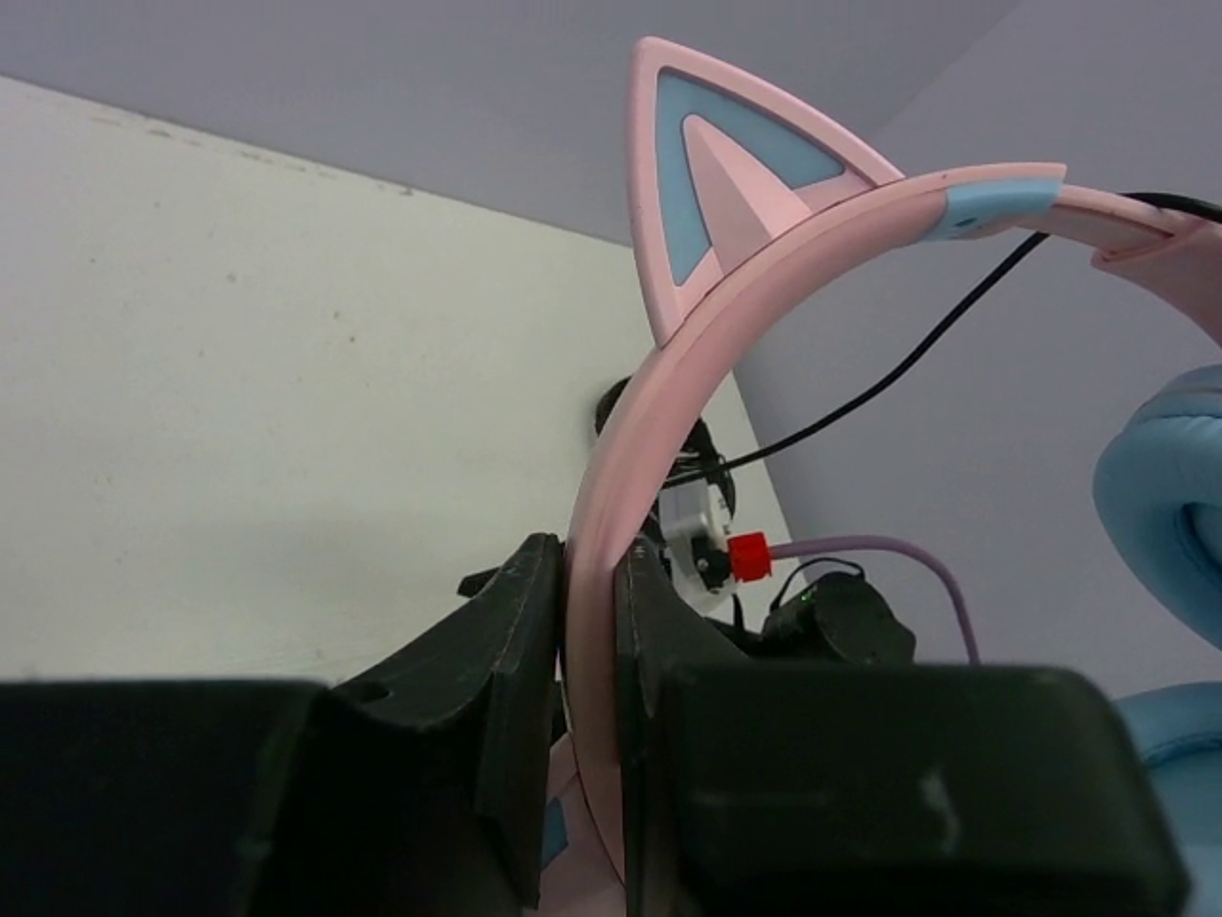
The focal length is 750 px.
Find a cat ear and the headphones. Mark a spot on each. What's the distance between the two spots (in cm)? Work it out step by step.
Cat ear: pixel (736, 161), depth ≈ 13.1 cm
Headphones: pixel (760, 201), depth ≈ 13.0 cm
Offset across the image ≈ 0.8 cm
Depth offset = 13.1 − 13.0 = 0.1 cm
Straight-line distance = √(offset across the image² + depth offset²) = √(0.8² + 0.1²) = 0.8 cm
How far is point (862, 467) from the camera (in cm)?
92.5
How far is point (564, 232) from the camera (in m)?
0.931
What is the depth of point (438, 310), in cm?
75.0
